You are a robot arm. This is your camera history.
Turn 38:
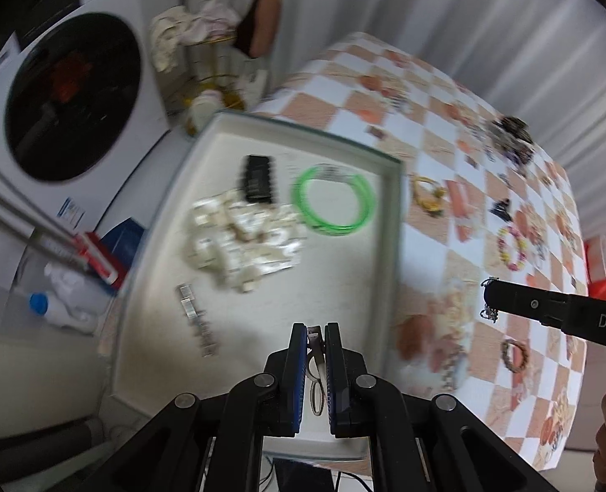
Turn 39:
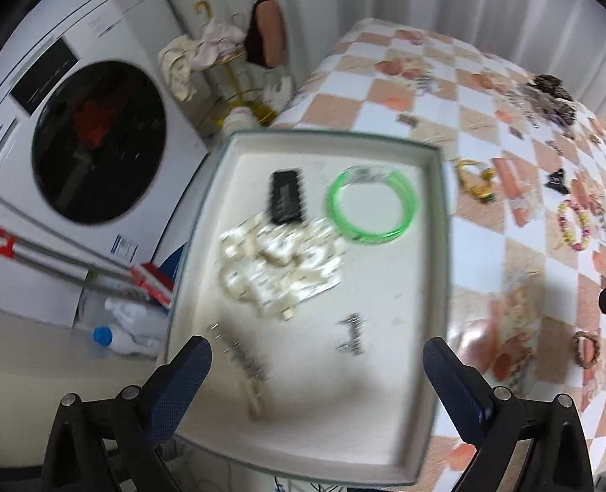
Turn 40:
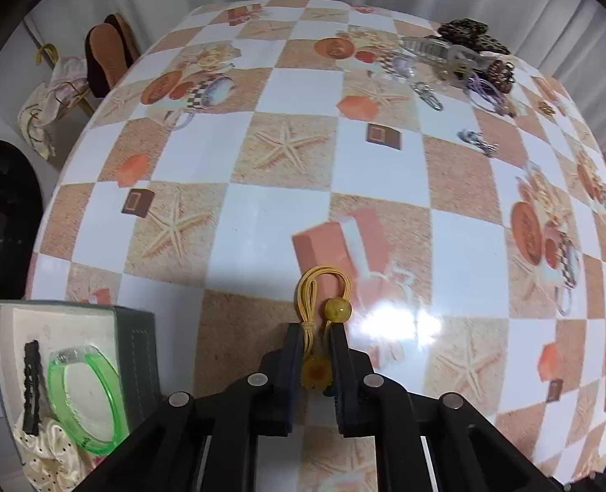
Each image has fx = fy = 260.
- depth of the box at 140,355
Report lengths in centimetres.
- ~10.5 centimetres.
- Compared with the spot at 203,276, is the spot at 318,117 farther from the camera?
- Yep.
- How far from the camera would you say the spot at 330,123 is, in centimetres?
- ~16.8 centimetres.
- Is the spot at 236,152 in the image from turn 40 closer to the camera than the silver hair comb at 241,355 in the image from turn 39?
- Yep.
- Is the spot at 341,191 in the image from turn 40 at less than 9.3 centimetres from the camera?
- Nope.
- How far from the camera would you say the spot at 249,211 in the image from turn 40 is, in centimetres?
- ~14.7 centimetres.
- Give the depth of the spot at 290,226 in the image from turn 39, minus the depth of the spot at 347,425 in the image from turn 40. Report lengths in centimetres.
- 14.1 centimetres.
